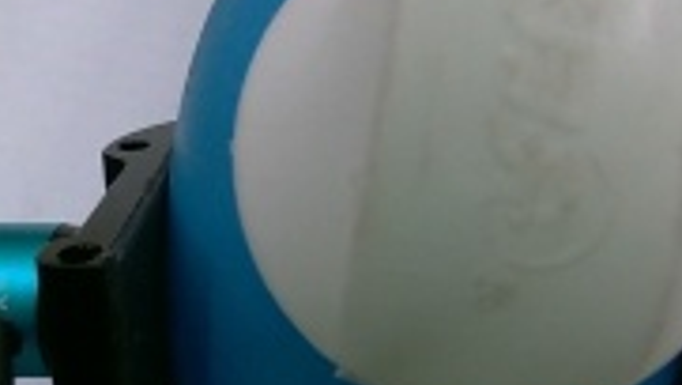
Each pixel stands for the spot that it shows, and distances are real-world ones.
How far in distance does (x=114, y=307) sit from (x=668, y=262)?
0.163 feet

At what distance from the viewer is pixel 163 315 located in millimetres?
92

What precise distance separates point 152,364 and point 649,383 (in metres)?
0.053

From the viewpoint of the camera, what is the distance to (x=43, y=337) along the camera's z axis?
7.9 centimetres

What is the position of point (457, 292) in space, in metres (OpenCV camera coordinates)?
(0.009, 0.008, 0.065)

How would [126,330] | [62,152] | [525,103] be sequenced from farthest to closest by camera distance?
[62,152], [126,330], [525,103]

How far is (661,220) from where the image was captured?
0.063 meters

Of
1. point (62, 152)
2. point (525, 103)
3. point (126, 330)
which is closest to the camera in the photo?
point (525, 103)

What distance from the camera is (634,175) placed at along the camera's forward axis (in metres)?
0.062

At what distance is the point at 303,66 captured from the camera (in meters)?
0.069

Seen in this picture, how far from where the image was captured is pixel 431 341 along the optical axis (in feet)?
0.218

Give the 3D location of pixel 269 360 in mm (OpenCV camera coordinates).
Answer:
(-7, 17, 82)

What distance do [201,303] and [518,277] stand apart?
0.037 m

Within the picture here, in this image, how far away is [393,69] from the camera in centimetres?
6.1

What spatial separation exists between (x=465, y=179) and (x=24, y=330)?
4.8 cm

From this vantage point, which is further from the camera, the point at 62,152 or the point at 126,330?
the point at 62,152

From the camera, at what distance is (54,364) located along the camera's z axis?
0.261 ft

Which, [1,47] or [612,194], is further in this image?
[1,47]

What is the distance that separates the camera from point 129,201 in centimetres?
8.8

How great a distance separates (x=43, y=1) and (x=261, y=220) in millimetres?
359

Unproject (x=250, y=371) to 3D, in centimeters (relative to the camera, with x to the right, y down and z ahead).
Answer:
(-0.9, 1.8, 8.3)
